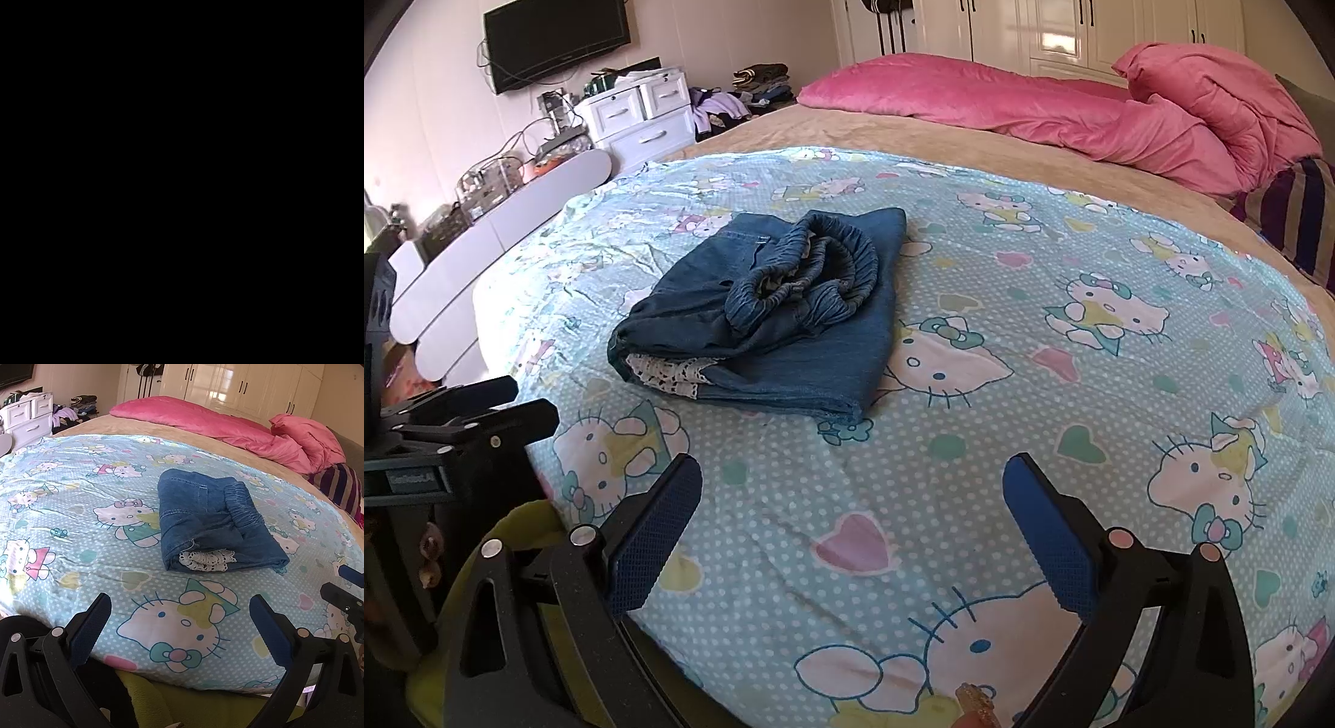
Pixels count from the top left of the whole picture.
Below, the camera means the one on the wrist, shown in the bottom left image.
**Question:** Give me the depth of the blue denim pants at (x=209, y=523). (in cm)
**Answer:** It's roughly 19.1 cm from the lens.

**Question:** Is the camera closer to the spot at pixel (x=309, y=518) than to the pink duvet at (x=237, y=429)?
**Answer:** yes

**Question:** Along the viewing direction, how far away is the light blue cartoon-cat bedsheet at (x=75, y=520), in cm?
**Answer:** Its depth is about 22.2 cm.

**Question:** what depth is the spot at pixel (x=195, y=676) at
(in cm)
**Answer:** Around 13.8 cm.

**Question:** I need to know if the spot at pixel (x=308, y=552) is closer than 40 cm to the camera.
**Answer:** yes

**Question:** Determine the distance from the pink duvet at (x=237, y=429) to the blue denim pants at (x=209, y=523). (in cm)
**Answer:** Estimated: 87.2 cm.

